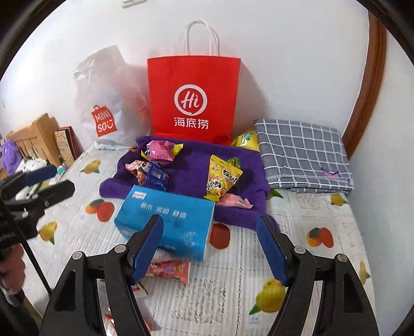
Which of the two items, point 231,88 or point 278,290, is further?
point 231,88

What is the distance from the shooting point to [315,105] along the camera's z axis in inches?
16.14

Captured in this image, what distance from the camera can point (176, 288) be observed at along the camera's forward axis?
0.198 meters

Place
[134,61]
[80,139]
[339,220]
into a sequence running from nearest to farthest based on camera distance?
[339,220] → [134,61] → [80,139]

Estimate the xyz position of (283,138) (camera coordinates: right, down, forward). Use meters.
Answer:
(0.218, -0.111, 0.431)

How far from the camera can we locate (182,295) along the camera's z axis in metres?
0.191

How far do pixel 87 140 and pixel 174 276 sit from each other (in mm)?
772

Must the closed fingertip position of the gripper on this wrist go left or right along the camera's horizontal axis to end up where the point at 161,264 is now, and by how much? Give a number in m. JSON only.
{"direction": "left", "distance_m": 0.076}

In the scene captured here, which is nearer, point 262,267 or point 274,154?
point 262,267

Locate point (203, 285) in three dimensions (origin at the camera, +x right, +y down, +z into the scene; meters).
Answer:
(-0.011, 0.171, 0.206)

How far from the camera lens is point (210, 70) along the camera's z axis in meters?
0.307

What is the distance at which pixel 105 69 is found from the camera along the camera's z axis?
26.9 cm

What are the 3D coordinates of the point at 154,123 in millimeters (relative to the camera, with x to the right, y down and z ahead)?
(-162, -151, 423)

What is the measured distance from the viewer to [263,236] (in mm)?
98

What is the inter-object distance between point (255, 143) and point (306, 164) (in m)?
0.162

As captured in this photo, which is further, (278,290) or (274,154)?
(274,154)

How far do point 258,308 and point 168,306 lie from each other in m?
0.137

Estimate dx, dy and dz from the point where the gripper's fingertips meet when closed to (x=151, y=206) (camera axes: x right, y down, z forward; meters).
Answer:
(-0.096, 0.013, 0.112)

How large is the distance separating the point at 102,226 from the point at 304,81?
2.151 feet

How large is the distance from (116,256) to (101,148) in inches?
20.80

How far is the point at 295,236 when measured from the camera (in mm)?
273

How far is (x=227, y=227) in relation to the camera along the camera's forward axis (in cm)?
28.8

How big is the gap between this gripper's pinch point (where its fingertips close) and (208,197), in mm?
162

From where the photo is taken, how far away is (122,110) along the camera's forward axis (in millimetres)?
358

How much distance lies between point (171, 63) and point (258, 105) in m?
0.288

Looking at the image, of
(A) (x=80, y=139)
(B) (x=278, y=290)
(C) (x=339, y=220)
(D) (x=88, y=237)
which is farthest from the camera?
(A) (x=80, y=139)

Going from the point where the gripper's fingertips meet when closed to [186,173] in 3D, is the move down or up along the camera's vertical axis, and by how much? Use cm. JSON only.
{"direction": "up", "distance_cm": 4.2}
